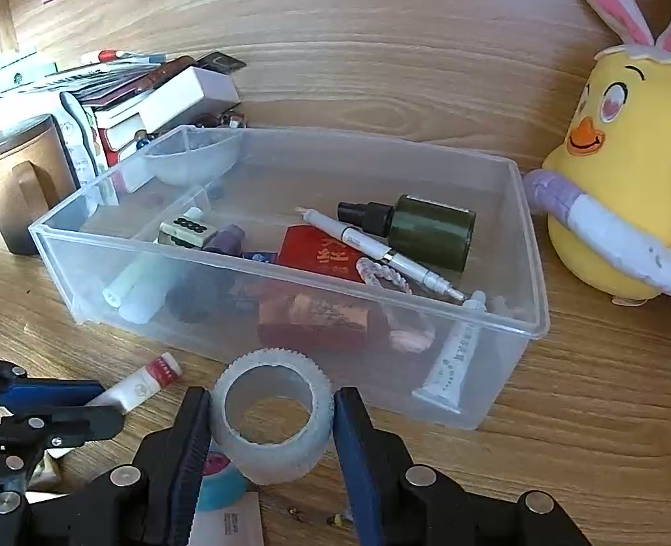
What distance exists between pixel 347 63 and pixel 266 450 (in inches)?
13.20

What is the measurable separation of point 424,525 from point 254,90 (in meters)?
0.397

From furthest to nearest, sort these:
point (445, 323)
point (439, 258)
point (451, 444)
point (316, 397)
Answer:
1. point (439, 258)
2. point (451, 444)
3. point (445, 323)
4. point (316, 397)

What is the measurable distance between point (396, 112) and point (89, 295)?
296 millimetres

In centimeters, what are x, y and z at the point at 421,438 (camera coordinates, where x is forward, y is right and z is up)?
(17.3, 4.2, -7.5)

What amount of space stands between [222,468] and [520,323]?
121mm

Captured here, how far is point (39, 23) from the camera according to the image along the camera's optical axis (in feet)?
1.162

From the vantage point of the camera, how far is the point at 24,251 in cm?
28.9

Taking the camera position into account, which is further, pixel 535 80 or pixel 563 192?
pixel 535 80

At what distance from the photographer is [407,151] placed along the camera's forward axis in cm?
25.9

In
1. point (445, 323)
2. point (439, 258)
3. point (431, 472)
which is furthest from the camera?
point (439, 258)

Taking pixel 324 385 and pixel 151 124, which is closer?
pixel 324 385

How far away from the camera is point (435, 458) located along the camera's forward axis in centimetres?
16.4

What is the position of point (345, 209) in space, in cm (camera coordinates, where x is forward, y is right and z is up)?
(27.8, 0.8, 4.3)

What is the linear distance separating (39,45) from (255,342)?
0.533 meters

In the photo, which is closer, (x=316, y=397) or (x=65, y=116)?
(x=316, y=397)

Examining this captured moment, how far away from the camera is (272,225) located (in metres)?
0.312

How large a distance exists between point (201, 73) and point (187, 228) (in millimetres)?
164

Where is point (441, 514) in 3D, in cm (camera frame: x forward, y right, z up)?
(6.3, 2.1, -4.3)

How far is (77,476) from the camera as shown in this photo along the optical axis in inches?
5.69

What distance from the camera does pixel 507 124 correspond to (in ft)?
1.065

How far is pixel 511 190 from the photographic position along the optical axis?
22.0cm

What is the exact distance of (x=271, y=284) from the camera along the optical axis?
15.2 cm
